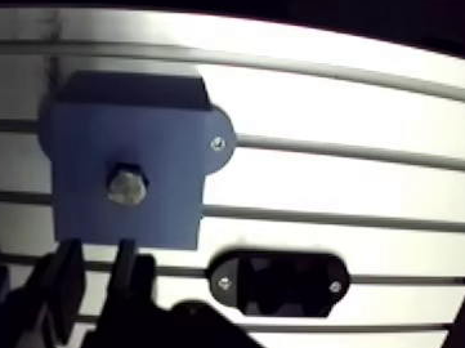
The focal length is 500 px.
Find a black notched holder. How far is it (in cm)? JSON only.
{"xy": [277, 284], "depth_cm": 32.9}
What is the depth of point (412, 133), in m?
0.299
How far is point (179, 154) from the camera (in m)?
0.229
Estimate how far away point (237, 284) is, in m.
0.339
